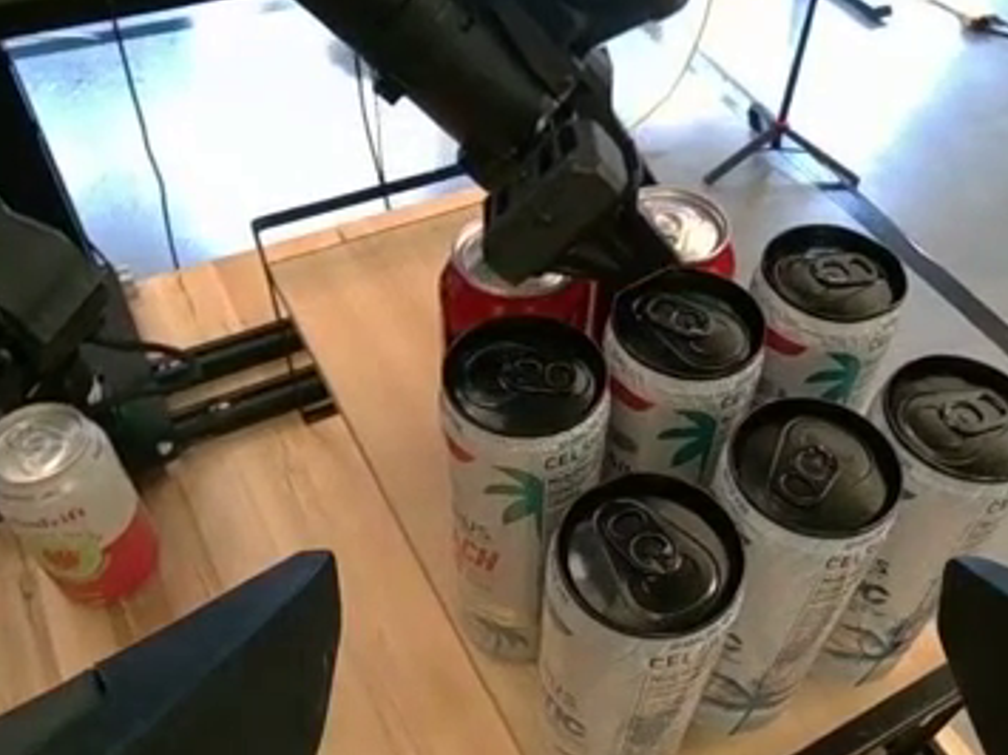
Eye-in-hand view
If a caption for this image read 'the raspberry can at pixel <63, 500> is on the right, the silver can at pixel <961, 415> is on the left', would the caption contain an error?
Yes.

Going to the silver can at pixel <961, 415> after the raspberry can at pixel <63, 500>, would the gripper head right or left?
Right.

